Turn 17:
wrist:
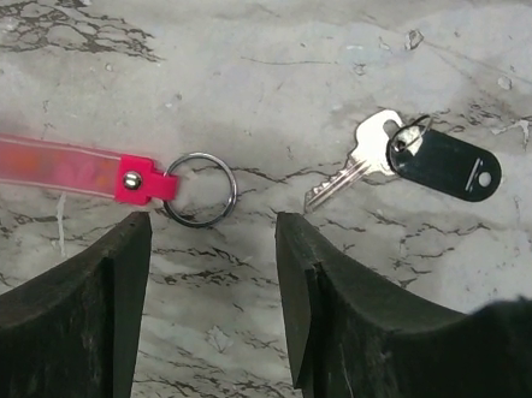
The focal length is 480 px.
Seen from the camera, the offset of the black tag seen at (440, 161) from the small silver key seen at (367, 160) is 0.029 m to the right, 0.000 m down and 0.002 m back.
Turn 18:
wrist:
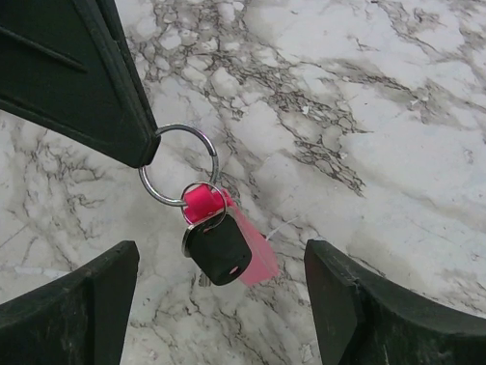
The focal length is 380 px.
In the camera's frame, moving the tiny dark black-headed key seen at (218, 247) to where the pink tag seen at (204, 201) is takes 0.005 m to the left, 0.018 m up and 0.008 m back.
